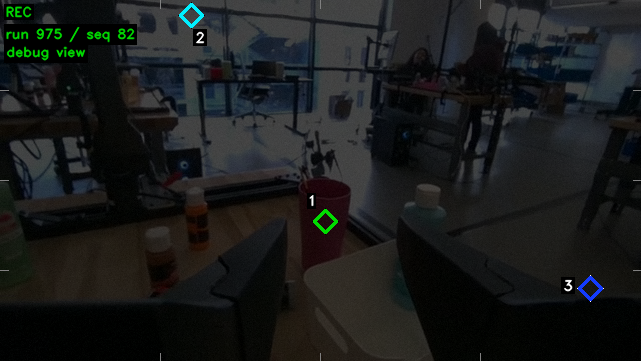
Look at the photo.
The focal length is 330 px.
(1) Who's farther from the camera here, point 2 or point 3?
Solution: point 2
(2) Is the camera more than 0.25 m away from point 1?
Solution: Yes.
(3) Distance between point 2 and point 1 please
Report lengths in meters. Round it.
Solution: 4.5
